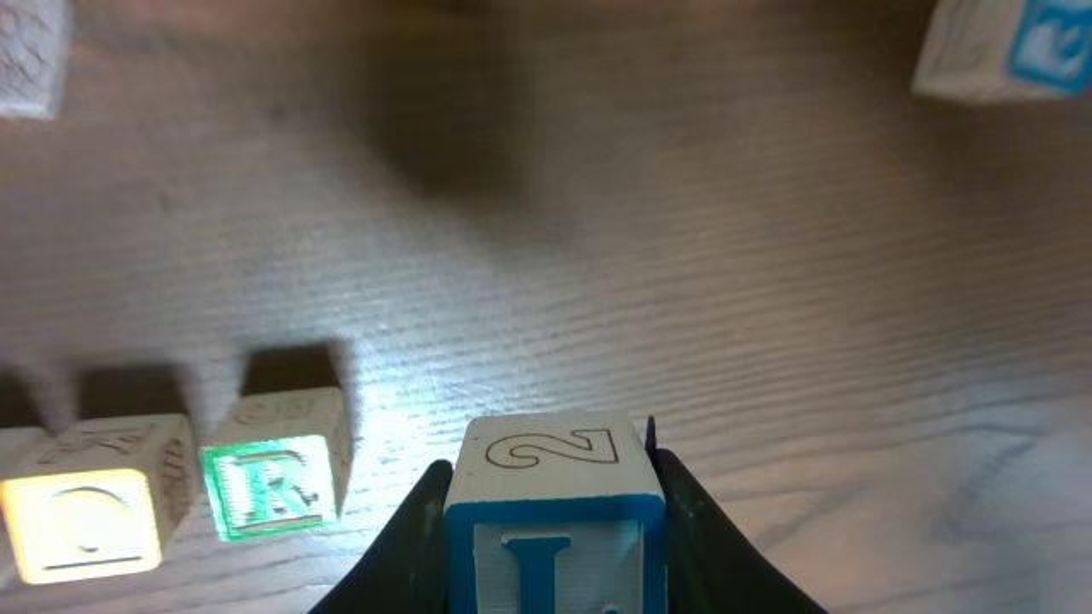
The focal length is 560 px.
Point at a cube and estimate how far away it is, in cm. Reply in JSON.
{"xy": [555, 510], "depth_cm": 7.3}
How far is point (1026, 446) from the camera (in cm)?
23.5
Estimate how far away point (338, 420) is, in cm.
15.9
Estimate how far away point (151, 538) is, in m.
0.14
